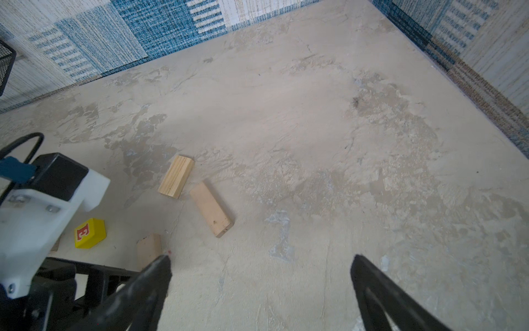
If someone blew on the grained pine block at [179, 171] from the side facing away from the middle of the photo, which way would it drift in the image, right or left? right
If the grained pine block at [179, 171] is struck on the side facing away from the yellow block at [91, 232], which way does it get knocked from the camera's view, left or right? left
